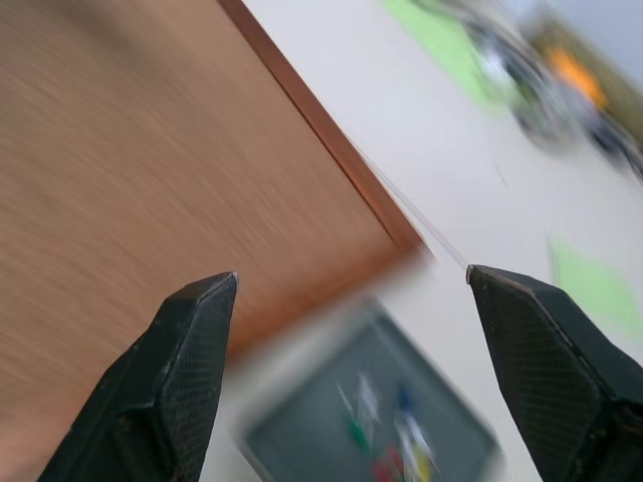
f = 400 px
Of the two, point column 533, row 356 and point column 387, row 204, the farther is point column 387, row 204.
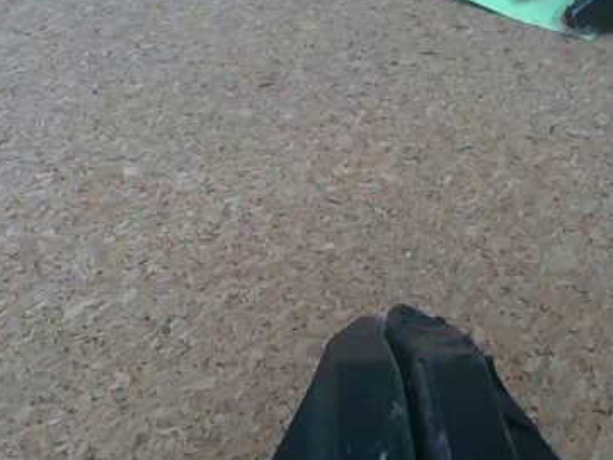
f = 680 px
Of the two, point column 196, row 19 and point column 368, row 459, the farther is point column 196, row 19.
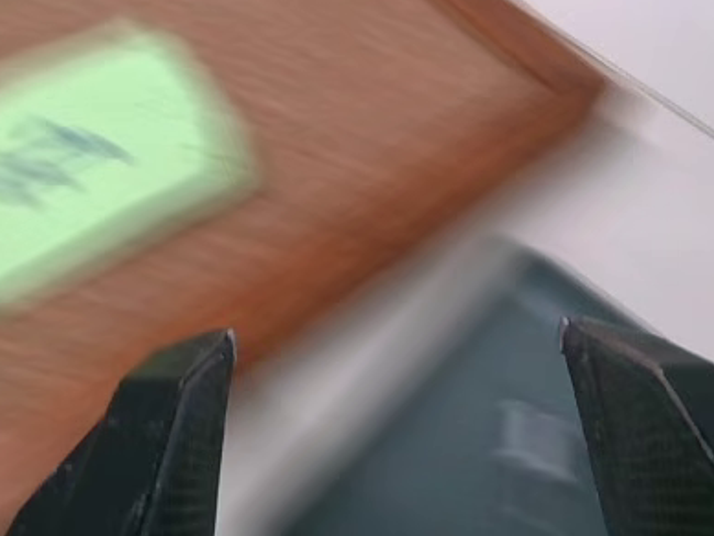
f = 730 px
Of the two, point column 285, row 67 and point column 597, row 476, the farther is point column 285, row 67.
